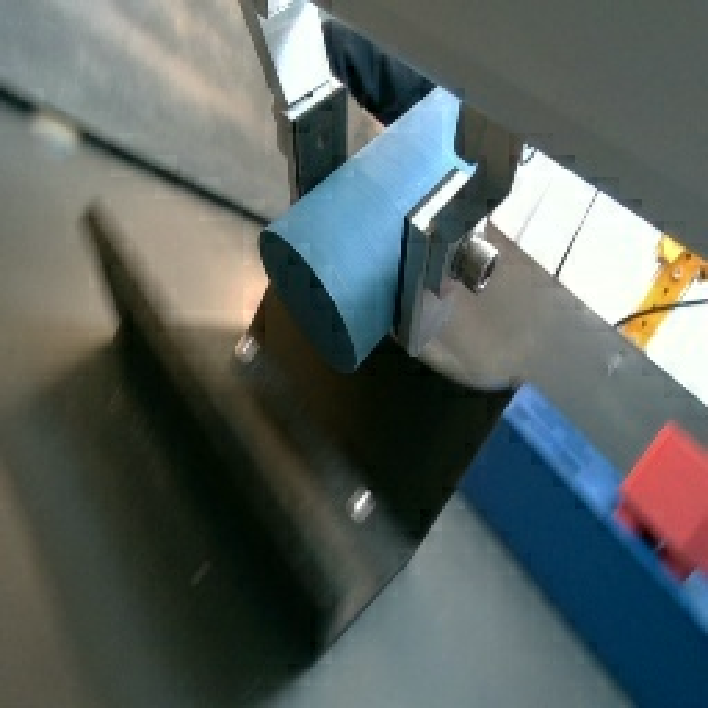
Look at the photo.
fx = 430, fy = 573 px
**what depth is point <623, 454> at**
about 20.0 in

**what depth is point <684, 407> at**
about 19.5 in

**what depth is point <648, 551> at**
about 9.3 in

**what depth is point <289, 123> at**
about 4.9 in

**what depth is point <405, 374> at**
about 7.4 in

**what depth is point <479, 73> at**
about 2.7 in

